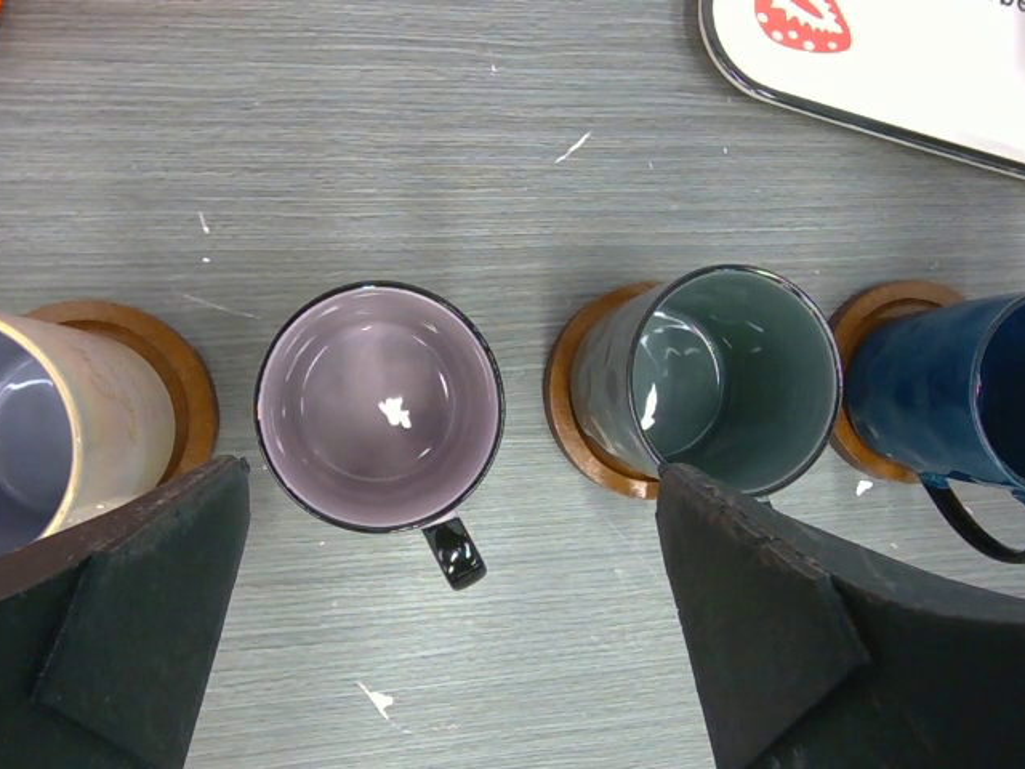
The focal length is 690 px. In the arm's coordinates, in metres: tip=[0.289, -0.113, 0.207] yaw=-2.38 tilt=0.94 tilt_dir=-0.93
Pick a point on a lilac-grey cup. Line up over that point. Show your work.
Lilac-grey cup: pixel (380, 399)
Going straight down, the gripper lands at: (395, 448)
Gap right in the picture ≈ -0.007 m
Gap up in the picture ≈ 0.023 m
Picture right, in the arm's axes = (cos(yaw), sin(yaw)) = (cos(-2.38), sin(-2.38)) = (-0.724, -0.690)
Picture up, in the arm's axes = (-sin(yaw), cos(yaw)) = (0.690, -0.724)
Move = gap right × picture right + gap up × picture up = -0.007 × (-0.724, -0.690) + 0.023 × (0.690, -0.724) = (0.021, -0.012) m
Target = tip + move = (0.289, -0.113) + (0.021, -0.012) = (0.310, -0.125) m
Length of the move = √(0.021² + (-0.012)²) = 0.024 m
Lined up before the move (within 0.02 m)? 0.024 ≥ 0.02, so no
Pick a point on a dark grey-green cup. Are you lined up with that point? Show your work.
Dark grey-green cup: pixel (705, 372)
Going straight down, the gripper lands at: (395, 448)
Gap right in the picture ≈ 0.158 m
Gap up in the picture ≈ 0.038 m
Picture right, in the arm's axes = (cos(yaw), sin(yaw)) = (cos(-2.38), sin(-2.38)) = (-0.724, -0.690)
Picture up, in the arm's axes = (-sin(yaw), cos(yaw)) = (0.690, -0.724)
Move = gap right × picture right + gap up × picture up = 0.158 × (-0.724, -0.690) + 0.038 × (0.690, -0.724) = (-0.088, -0.137) m
Target = tip + move = (0.289, -0.113) + (-0.088, -0.137) = (0.201, -0.250) m
Length of the move = √((-0.088)² + (-0.137)²) = 0.163 m
Lined up (within 0.02 m)? 0.163 ≥ 0.02, so no
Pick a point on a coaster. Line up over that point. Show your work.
Coaster: pixel (181, 359)
Going straight down, the gripper lands at: (395, 448)
Gap right in the picture ≈ -0.097 m
Gap up in the picture ≈ 0.040 m
Picture right, in the arm's axes = (cos(yaw), sin(yaw)) = (cos(-2.38), sin(-2.38)) = (-0.724, -0.690)
Picture up, in the arm's axes = (-sin(yaw), cos(yaw)) = (0.690, -0.724)
Move = gap right × picture right + gap up × picture up = -0.097 × (-0.724, -0.690) + 0.040 × (0.690, -0.724) = (0.098, 0.038) m
Target = tip + move = (0.289, -0.113) + (0.098, 0.038) = (0.387, -0.075) m
Length of the move = √(0.098² + 0.038²) = 0.105 m
Lined up before the move (within 0.02 m)? 0.105 ≥ 0.02, so no
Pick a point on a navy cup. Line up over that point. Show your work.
Navy cup: pixel (945, 420)
Going straight down, the gripper lands at: (395, 448)
Gap right in the picture ≈ 0.237 m
Gap up in the picture ≈ 0.013 m
Picture right, in the arm's axes = (cos(yaw), sin(yaw)) = (cos(-2.38), sin(-2.38)) = (-0.724, -0.690)
Picture up, in the arm's axes = (-sin(yaw), cos(yaw)) = (0.690, -0.724)
Move = gap right × picture right + gap up × picture up = 0.237 × (-0.724, -0.690) + 0.013 × (0.690, -0.724) = (-0.163, -0.173) m
Target = tip + move = (0.289, -0.113) + (-0.163, -0.173) = (0.126, -0.286) m
Length of the move = √((-0.163)² + (-0.173)²) = 0.238 m
Lined up before the move (within 0.02 m)? 0.238 ≥ 0.02, so no
